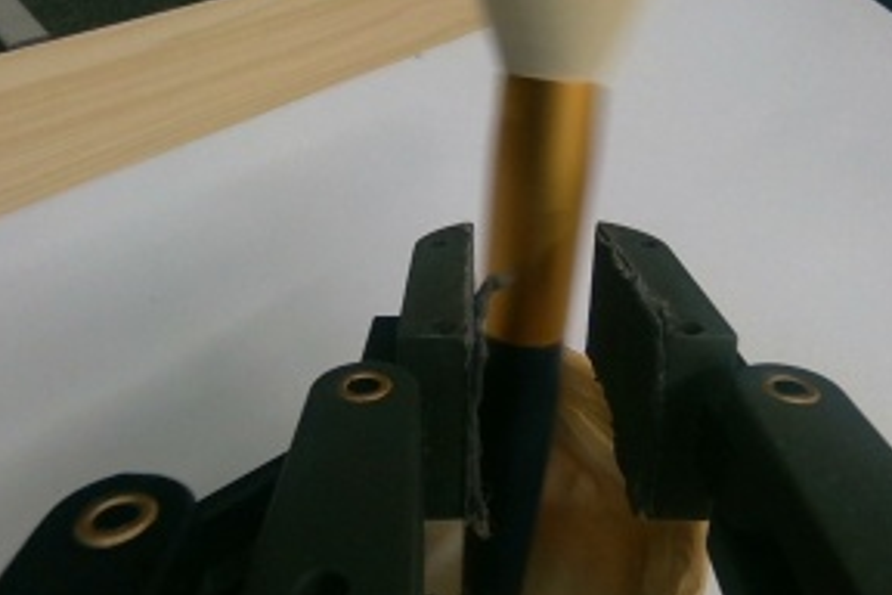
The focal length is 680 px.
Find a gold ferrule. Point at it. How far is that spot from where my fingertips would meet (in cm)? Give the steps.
Where the fingertips would meet: at (534, 283), depth ≈ 11.4 cm
Gold ferrule: at (546, 113), depth ≈ 8.1 cm
Ahead = object depth - fingertip depth = 8.1 - 11.4 = -3.3 cm
Right of the fingertips ≈ -0.1 cm
Down from the fingertips ≈ -2.3 cm
Distance = √(ahead² + right² + down²) = √((-3.3)² + (-0.1)² + (-2.3)²) = 4.0 cm
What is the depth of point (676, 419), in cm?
7.6
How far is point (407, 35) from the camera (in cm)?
35.8
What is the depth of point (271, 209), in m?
0.24
